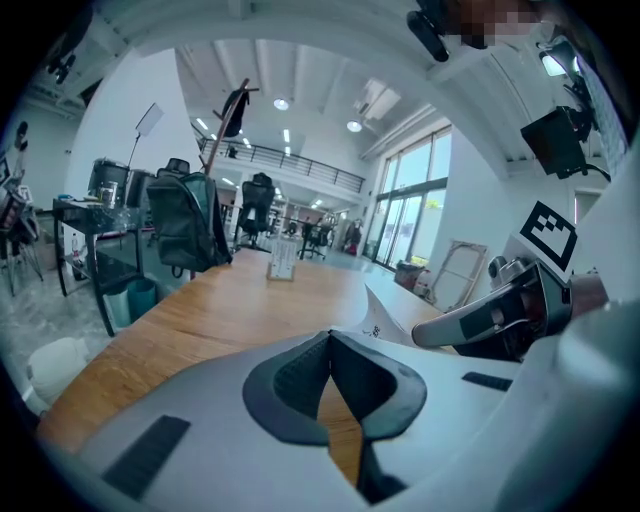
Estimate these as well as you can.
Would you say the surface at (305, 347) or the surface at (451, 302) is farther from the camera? surface at (451, 302)
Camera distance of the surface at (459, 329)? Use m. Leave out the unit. 0.10
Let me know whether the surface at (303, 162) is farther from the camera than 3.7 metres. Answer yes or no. Yes
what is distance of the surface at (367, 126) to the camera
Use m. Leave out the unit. 4.18
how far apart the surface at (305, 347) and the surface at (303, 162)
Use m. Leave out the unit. 6.27
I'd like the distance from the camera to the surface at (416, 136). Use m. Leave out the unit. 3.40
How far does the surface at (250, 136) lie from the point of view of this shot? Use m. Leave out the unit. 4.34
